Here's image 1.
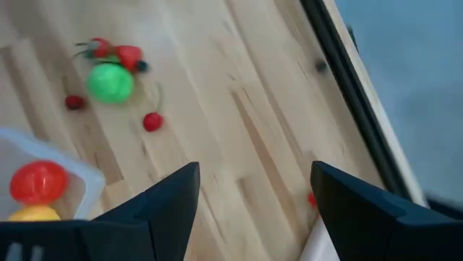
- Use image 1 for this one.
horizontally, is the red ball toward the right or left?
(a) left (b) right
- a
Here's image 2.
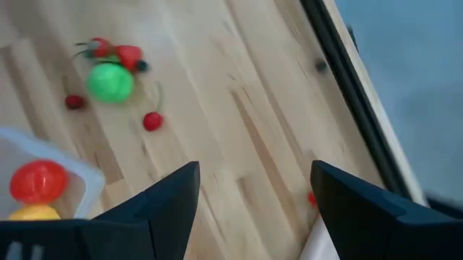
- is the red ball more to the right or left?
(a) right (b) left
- b
